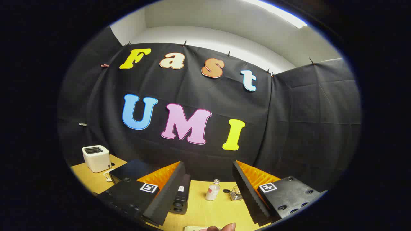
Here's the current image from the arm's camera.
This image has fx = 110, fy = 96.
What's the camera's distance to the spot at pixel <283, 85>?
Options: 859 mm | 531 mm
859 mm

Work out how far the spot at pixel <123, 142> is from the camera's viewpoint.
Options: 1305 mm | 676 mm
676 mm

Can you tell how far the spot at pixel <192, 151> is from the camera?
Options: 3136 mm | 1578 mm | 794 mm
794 mm

